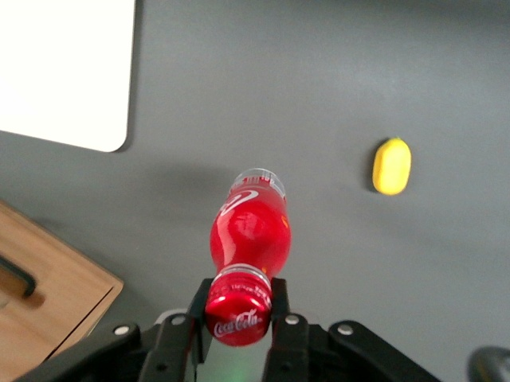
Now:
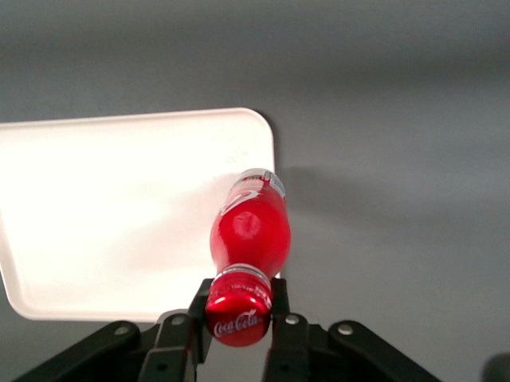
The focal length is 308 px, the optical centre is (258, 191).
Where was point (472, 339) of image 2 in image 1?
hidden
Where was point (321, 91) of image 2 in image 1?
out of view
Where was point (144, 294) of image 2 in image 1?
[20, 113]
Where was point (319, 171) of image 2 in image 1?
[171, 39]
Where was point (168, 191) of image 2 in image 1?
[50, 26]
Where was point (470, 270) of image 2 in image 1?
[269, 146]
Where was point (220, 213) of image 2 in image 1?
moved
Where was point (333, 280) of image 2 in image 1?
[170, 133]
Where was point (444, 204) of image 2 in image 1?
[257, 89]
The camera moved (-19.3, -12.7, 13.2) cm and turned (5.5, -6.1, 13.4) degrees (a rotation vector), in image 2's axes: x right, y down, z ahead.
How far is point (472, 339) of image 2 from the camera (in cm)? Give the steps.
In image 1: hidden, so can't triangulate
Depth by eye ≈ 37.9 cm
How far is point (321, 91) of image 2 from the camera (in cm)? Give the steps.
In image 1: out of view, so can't triangulate
Depth by eye ≈ 33.2 cm
